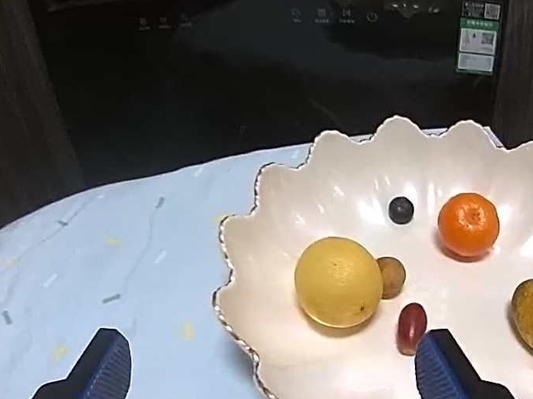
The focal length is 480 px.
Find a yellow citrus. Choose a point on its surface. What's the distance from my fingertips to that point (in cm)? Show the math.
Where the fingertips would meet: at (271, 335), depth ≈ 13.1 cm
Yellow citrus: at (337, 281), depth ≈ 27.9 cm
Forward = object depth - fingertip depth = 27.9 - 13.1 = 14.8 cm
Right of the fingertips ≈ 3.8 cm
Down from the fingertips ≈ 0.7 cm
Total distance = sqrt(forward^2 + right^2 + down^2) = sqrt(14.8^2 + 3.8^2 + 0.7^2) = 15.3 cm
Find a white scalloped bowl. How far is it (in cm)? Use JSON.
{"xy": [524, 378], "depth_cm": 25.9}
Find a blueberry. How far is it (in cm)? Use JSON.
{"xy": [401, 209], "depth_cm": 37.4}
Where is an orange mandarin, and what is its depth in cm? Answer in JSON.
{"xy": [468, 224], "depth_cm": 32.5}
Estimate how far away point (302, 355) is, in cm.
28.5
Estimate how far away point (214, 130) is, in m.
0.629
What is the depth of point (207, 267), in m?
0.371
